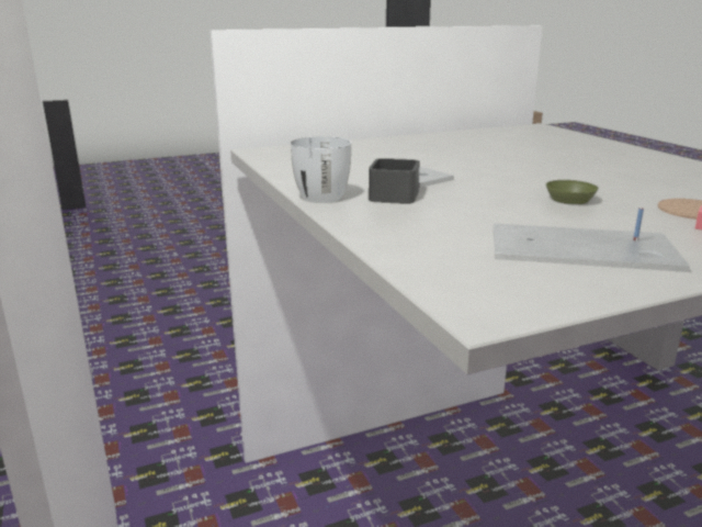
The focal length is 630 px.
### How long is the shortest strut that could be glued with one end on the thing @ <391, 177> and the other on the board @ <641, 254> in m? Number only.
0.156

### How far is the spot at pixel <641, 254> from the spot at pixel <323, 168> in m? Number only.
0.452

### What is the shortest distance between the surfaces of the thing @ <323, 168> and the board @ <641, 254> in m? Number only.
0.244

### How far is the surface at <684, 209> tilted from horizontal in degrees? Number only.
1

